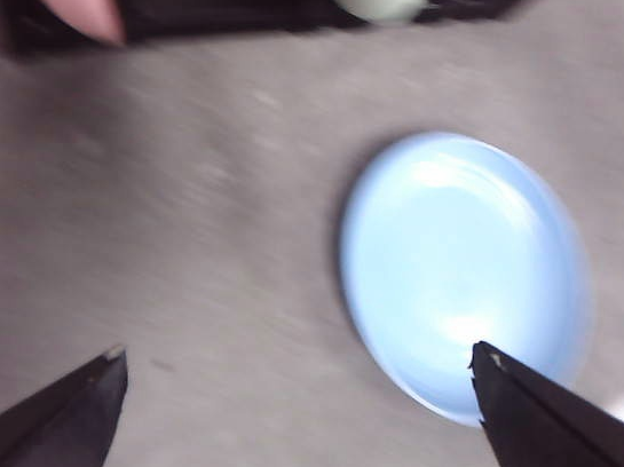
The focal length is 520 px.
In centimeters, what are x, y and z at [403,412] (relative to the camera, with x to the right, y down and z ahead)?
(6.3, 12.3, 35.7)

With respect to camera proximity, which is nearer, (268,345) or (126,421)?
(126,421)

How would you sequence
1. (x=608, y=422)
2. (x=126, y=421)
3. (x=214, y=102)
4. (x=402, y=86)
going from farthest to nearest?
(x=402, y=86)
(x=214, y=102)
(x=126, y=421)
(x=608, y=422)

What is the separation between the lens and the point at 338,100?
389 mm

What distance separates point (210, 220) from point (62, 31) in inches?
5.46

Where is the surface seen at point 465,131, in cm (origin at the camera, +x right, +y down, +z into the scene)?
(12.5, -8.4, 42.9)

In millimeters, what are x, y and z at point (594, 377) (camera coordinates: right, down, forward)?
(227, 116, 425)

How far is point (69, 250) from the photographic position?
0.299 meters

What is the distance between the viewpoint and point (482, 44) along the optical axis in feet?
1.495

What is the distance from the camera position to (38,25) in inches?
11.54

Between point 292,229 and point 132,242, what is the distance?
104 millimetres

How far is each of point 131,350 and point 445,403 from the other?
0.204 meters

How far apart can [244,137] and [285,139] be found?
0.098 feet

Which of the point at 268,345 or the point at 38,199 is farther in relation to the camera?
the point at 268,345

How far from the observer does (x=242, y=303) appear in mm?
331

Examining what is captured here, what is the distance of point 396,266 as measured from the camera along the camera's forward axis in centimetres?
36.9

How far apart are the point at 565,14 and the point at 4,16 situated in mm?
475

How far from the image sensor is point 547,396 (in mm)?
94

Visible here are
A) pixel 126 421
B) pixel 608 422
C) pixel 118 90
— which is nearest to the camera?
pixel 608 422

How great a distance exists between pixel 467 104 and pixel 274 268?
22.1 cm

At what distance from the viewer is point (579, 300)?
1.358 ft

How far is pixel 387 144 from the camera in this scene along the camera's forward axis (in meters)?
0.398

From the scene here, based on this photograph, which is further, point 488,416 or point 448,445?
point 448,445
